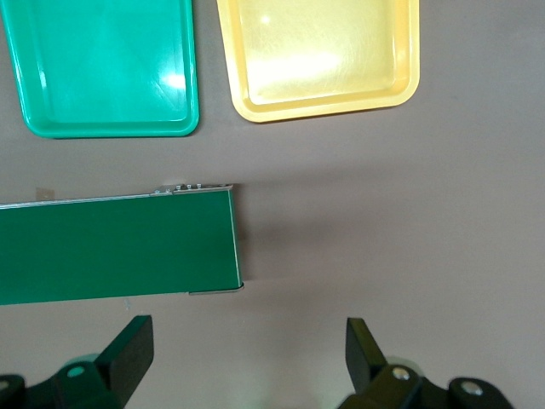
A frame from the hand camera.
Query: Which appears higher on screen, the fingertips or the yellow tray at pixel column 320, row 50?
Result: The yellow tray at pixel column 320, row 50.
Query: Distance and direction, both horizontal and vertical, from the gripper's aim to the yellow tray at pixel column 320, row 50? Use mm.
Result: Right: 80 mm, then up: 245 mm.
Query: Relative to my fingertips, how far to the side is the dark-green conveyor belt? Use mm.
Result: Left: 222 mm.
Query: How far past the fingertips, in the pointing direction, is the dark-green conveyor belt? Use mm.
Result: 309 mm.
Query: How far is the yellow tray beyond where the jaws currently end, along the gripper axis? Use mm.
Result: 338 mm.
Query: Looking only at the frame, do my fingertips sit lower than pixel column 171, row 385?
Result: No.
